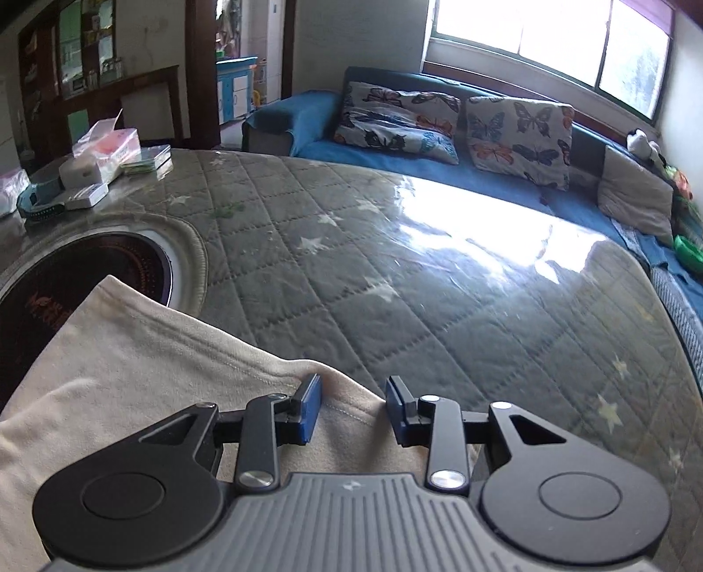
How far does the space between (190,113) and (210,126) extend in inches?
8.13

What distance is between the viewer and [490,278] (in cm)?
25.2

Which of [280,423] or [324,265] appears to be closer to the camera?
[280,423]

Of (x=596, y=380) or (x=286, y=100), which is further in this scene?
(x=286, y=100)

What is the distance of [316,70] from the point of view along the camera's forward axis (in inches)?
61.64

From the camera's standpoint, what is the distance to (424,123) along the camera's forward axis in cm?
142.3

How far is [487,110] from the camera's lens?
1.339m

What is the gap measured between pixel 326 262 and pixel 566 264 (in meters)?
0.245

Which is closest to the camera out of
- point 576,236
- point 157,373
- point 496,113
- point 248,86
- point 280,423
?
point 280,423

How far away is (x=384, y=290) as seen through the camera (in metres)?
0.231

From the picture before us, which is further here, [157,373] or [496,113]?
[496,113]

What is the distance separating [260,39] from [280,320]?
443.7cm

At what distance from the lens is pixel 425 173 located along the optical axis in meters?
1.230

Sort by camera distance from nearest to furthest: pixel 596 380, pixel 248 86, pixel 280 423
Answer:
pixel 280 423 < pixel 596 380 < pixel 248 86

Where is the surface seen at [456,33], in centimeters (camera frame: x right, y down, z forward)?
(77.4, -202.3, 169.8)

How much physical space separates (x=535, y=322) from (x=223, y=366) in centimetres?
21.8

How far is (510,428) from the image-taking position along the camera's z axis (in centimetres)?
7.1

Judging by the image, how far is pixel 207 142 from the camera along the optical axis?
2120 millimetres

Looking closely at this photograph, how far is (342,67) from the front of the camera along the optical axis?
1525 millimetres

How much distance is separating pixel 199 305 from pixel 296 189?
18.5 centimetres

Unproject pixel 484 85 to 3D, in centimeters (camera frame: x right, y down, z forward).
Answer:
(84.3, -139.7, 159.9)

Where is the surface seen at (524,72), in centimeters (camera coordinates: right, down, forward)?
(124.2, -167.5, 164.5)
